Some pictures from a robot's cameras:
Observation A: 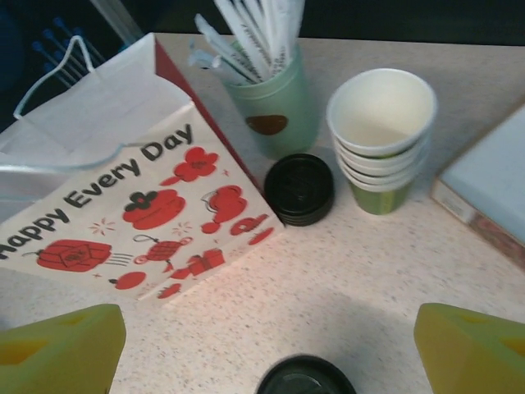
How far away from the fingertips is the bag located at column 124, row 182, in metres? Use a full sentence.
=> From the end effector fingertips to the bag located at column 124, row 182 it is 0.203 meters.
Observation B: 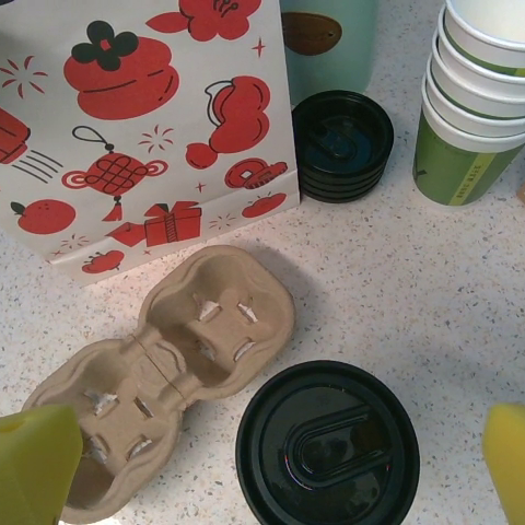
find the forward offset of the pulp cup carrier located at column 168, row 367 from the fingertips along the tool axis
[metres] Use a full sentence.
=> The pulp cup carrier located at column 168, row 367 lies ahead of the gripper tips, along the gripper axis, by 0.170 meters.
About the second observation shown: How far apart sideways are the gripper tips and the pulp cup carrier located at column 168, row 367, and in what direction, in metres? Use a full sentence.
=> In the left-right direction, the pulp cup carrier located at column 168, row 367 is displaced from the claw by 0.076 meters to the left.
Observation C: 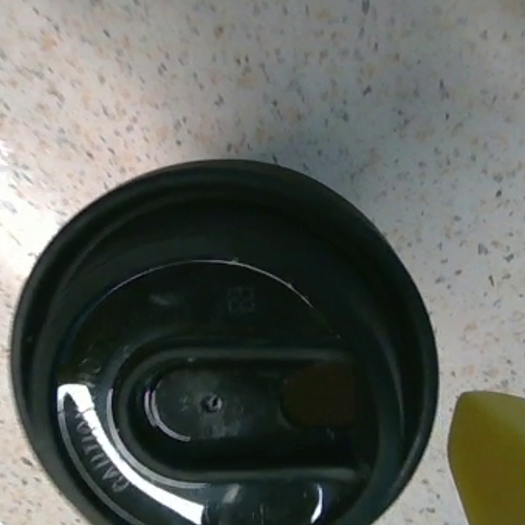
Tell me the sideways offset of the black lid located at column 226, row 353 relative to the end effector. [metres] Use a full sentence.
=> Laterally, the black lid located at column 226, row 353 lies away from the gripper tips by 0.007 meters to the right.
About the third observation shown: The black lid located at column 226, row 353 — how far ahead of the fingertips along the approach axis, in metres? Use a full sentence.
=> Ignoring sideways offset, the black lid located at column 226, row 353 is ahead of the fingertips along the approach axis by 0.020 meters.
